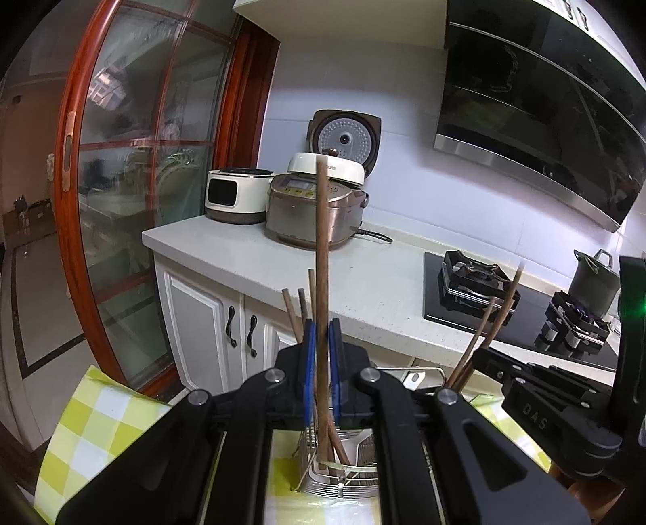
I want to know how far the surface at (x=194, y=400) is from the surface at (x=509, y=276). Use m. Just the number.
1.030

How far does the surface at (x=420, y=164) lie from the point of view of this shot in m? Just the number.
0.814

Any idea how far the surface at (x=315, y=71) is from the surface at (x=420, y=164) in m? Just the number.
0.597

